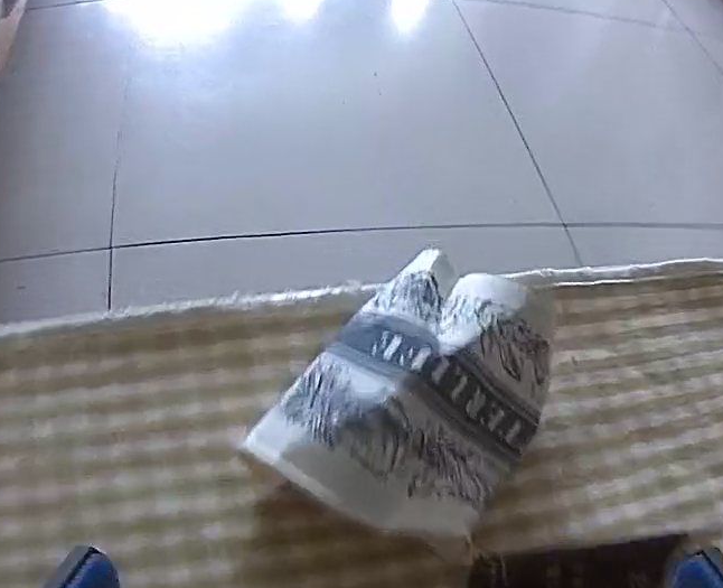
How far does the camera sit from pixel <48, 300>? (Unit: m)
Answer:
About 0.736 m.
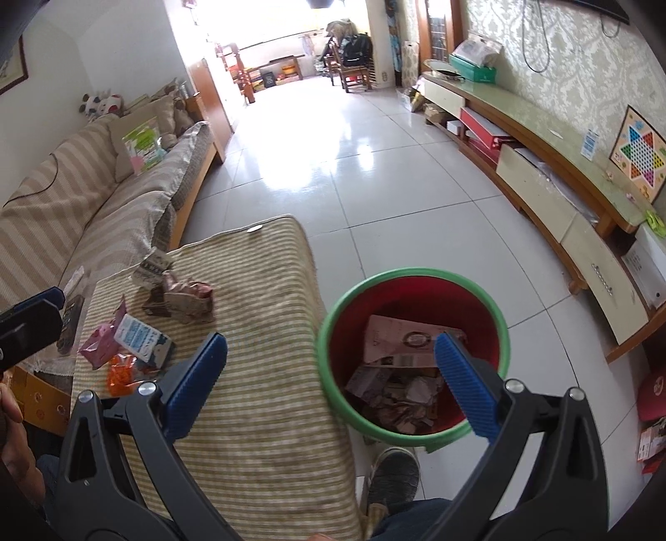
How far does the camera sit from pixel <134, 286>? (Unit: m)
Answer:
About 0.410 m.
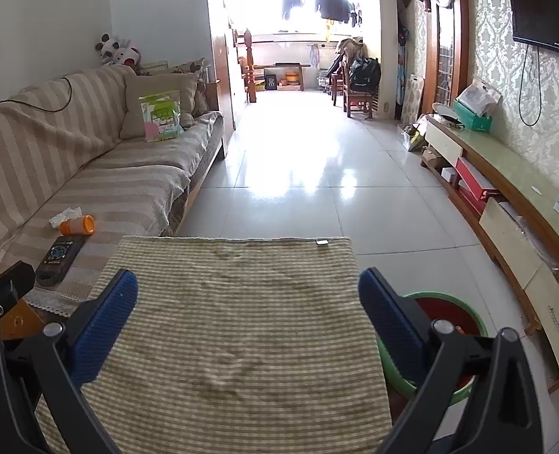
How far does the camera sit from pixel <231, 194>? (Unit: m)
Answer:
About 1.603 m.
